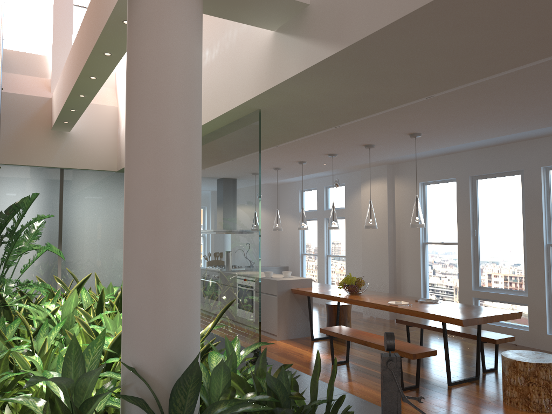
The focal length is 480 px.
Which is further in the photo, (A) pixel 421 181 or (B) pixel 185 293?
(A) pixel 421 181

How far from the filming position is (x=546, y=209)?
242 inches

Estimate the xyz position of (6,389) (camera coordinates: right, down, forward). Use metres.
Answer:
(-1.52, 1.03, 2.70)

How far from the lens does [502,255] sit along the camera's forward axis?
6.68 m

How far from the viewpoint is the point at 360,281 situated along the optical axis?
6.17 m

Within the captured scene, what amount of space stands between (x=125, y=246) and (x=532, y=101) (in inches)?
135

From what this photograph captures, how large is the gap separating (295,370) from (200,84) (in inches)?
102

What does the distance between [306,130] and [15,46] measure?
5235mm

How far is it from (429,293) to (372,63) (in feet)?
20.4

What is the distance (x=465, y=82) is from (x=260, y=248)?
4.99 feet

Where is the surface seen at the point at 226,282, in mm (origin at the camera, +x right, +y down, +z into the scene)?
(-358, 539, 3427)

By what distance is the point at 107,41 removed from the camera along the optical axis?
3079 mm

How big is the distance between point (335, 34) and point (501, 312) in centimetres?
361

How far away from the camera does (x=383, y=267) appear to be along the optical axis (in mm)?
8429

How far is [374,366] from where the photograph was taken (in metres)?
5.33

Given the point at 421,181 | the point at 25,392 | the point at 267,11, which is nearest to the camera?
the point at 267,11

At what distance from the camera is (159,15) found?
6.48 feet

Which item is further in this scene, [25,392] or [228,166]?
[228,166]

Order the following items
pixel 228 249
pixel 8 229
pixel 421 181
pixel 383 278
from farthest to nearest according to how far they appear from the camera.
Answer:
pixel 383 278
pixel 421 181
pixel 8 229
pixel 228 249

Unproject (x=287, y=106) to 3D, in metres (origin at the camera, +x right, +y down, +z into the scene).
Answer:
(0.07, -0.63, 3.01)

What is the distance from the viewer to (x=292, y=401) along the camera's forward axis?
2.43m

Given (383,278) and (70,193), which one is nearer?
(70,193)

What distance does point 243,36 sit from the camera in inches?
116
